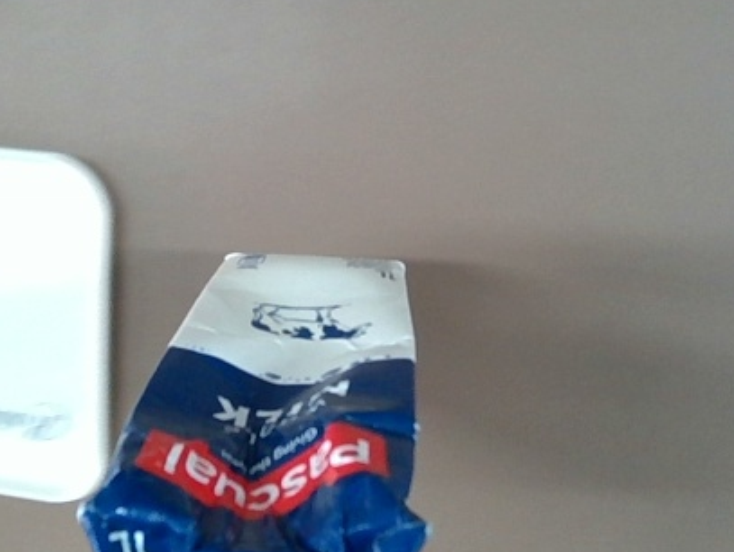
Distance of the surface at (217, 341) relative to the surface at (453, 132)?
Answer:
Approx. 229 mm.
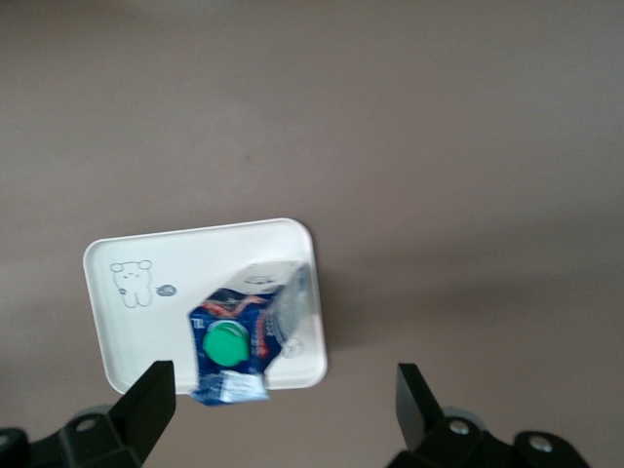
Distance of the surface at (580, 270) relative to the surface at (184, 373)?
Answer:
Approx. 519 mm.
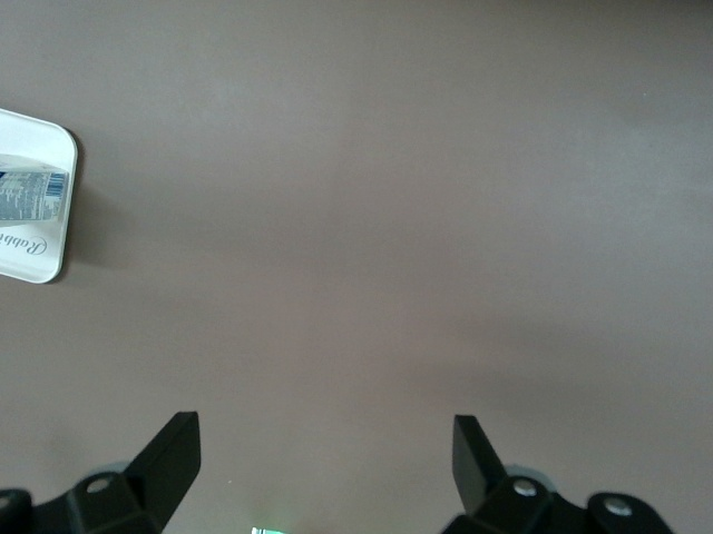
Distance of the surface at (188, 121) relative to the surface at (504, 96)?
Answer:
Approx. 405 mm.
